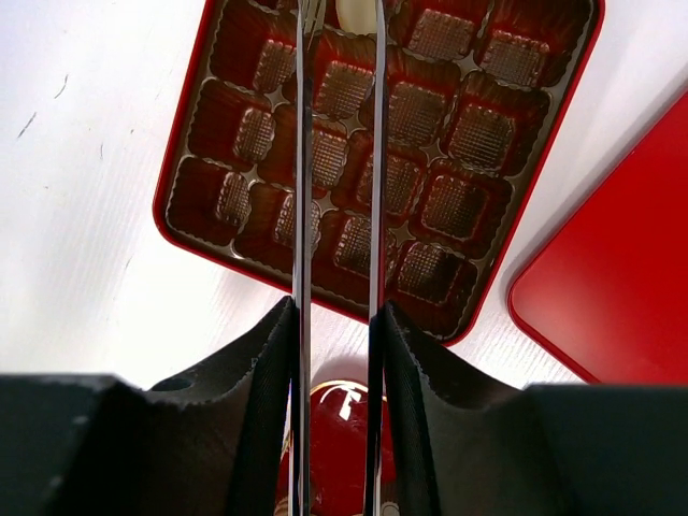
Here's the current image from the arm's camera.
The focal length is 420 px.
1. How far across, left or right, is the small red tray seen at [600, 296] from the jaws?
Right: 15 centimeters.
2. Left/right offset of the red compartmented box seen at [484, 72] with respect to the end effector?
Right: 7 centimeters.
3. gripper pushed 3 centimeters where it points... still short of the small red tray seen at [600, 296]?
Yes.
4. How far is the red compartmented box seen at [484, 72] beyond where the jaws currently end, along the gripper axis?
About 11 centimeters.
